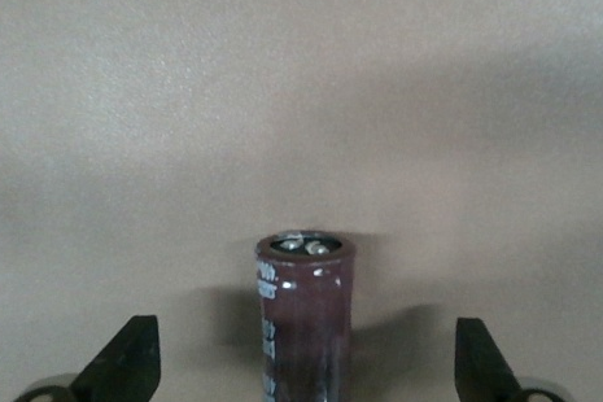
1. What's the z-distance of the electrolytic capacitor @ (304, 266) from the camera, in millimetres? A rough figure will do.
136 millimeters.
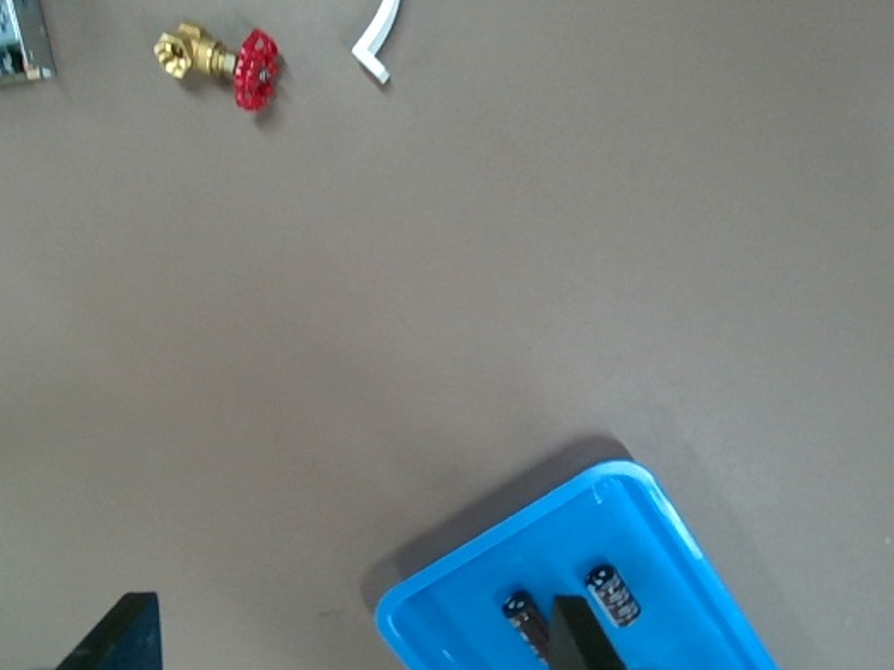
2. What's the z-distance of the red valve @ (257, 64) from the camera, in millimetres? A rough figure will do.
436 millimeters.
